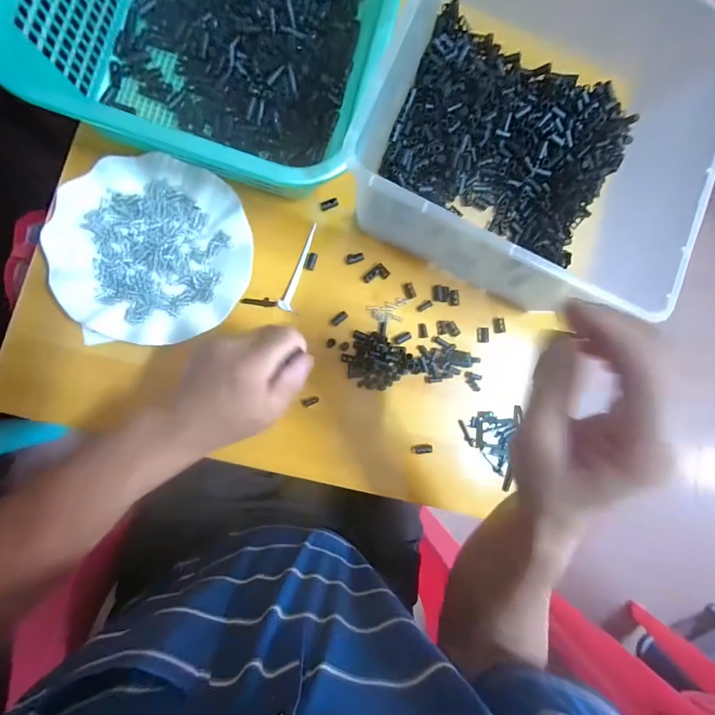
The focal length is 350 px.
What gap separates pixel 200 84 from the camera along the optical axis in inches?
14.27

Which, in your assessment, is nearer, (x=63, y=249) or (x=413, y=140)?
(x=63, y=249)

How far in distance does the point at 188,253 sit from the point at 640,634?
1.465 m

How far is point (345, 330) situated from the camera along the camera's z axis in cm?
38.9

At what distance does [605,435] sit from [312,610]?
245 mm

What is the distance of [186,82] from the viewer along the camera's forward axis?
14.29 inches

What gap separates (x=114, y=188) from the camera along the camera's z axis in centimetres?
34.3

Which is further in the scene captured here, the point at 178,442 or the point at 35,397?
the point at 35,397

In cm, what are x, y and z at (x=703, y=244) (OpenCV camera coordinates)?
(122.5, -40.0, 123.1)

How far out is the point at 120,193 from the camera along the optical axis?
34.4 cm

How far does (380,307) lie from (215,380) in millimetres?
203

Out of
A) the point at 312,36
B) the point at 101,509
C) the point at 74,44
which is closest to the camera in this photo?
the point at 101,509

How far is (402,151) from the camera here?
0.387m

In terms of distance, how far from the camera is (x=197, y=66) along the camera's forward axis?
1.186 ft

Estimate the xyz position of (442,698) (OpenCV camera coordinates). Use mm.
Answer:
(52, 208, 213)

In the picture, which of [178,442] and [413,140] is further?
[413,140]

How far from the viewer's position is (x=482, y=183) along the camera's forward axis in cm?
41.1

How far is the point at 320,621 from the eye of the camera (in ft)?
0.850

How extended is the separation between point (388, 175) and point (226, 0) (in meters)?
0.244

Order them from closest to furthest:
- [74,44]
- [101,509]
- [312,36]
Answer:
[101,509], [74,44], [312,36]

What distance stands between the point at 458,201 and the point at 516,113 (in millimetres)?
108

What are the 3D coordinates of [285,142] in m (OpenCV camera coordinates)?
(-0.077, -0.229, 0.371)

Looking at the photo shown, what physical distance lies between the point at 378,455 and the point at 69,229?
0.386m
